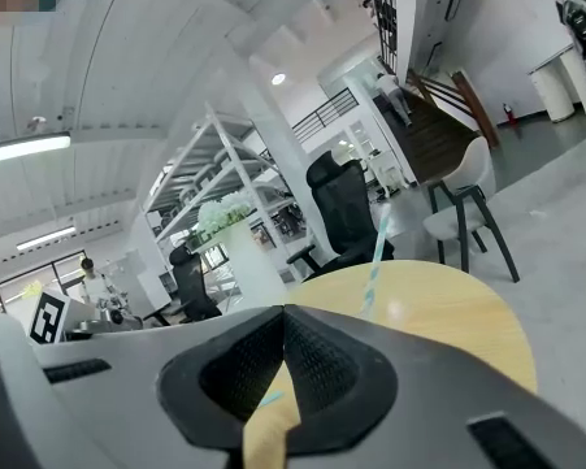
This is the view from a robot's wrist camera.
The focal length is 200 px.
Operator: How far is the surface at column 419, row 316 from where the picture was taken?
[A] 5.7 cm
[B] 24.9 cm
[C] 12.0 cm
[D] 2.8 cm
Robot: B
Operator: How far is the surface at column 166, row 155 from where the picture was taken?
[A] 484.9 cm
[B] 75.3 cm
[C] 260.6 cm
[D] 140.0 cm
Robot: C
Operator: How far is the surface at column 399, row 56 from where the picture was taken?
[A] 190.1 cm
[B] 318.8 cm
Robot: B
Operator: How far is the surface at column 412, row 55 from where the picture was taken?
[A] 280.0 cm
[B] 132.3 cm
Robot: A
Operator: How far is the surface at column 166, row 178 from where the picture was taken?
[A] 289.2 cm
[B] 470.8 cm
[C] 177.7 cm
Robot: C
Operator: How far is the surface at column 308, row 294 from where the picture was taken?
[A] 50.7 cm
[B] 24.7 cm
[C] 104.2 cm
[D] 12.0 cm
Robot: A
